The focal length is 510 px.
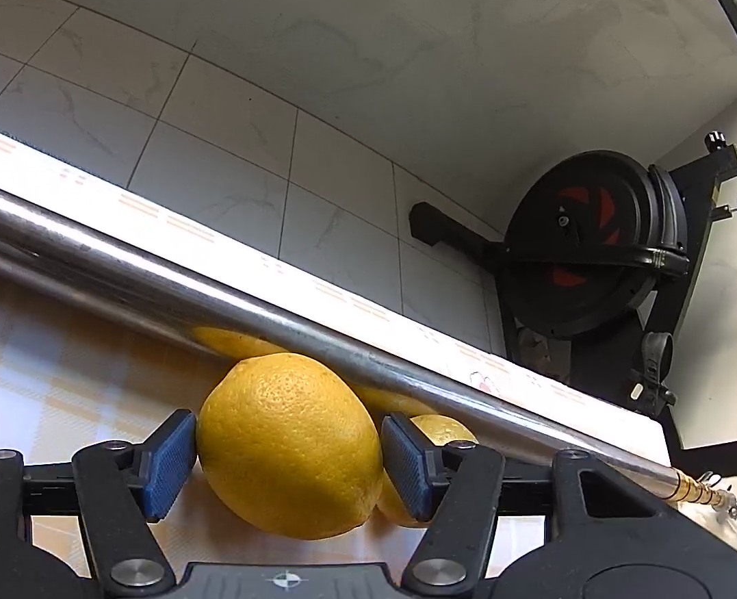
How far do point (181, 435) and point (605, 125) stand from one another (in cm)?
137.6

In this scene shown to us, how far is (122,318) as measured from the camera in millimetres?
156

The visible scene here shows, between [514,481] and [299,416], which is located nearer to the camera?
[514,481]

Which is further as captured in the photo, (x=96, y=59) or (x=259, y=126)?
(x=259, y=126)

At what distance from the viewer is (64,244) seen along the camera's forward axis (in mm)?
140

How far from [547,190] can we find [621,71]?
37.5 centimetres

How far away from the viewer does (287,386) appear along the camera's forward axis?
14.2 cm

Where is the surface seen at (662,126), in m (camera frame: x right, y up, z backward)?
(0.831, 0.467, -1.193)

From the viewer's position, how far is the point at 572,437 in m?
0.282

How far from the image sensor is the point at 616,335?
96.8 centimetres

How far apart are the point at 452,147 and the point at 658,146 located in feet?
2.031

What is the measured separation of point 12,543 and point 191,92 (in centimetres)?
109.5

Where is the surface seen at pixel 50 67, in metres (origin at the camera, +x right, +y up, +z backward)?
(-0.597, 0.458, -0.775)

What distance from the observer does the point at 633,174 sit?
3.354ft

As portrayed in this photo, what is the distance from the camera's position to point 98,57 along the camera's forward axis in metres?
0.865

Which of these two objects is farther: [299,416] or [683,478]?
[683,478]

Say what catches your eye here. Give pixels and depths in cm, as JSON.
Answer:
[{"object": "yellow lemon", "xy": [289, 444], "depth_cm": 13.5}, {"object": "steel rail", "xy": [24, 243], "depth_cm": 13.4}, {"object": "black exercise bike", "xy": [592, 243], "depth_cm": 105.3}]

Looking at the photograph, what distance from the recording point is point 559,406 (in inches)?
13.69
